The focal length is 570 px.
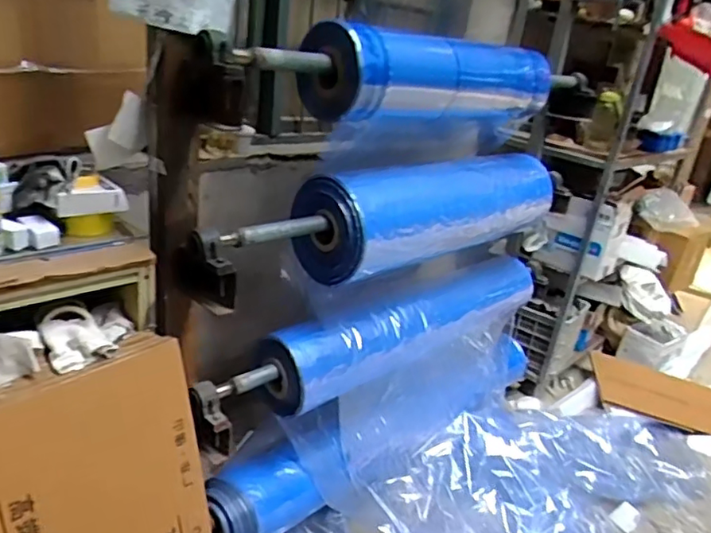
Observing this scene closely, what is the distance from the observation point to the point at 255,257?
6.194 ft

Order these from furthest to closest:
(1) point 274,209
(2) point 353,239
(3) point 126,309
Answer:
(1) point 274,209 → (2) point 353,239 → (3) point 126,309

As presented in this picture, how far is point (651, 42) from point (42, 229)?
201.4 cm

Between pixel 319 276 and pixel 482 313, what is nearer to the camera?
pixel 319 276

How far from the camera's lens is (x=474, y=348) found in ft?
7.29

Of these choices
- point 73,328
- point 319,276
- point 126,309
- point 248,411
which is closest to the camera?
point 73,328

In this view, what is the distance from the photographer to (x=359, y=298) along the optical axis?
1.75m

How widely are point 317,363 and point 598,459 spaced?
1378mm

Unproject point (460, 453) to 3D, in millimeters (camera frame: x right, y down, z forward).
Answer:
(375, 669, 2057)

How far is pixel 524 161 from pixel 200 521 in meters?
1.50

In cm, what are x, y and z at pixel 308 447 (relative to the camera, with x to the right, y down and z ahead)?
(-13.4, 52.0, 164.7)

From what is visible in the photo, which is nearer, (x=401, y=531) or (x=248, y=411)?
(x=401, y=531)

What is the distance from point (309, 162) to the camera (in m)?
1.82

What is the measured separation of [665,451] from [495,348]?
95.9 centimetres

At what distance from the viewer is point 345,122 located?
134.4cm

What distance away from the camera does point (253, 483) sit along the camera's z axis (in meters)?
1.55

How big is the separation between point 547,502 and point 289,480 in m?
0.99

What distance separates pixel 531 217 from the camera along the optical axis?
2084 mm

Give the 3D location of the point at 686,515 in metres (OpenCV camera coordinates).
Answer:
(1.260, 0.946, 2.181)

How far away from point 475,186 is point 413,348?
1.742 feet

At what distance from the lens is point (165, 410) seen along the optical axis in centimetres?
117.5

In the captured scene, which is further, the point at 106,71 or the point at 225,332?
the point at 225,332

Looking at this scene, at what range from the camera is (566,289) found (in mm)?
2520
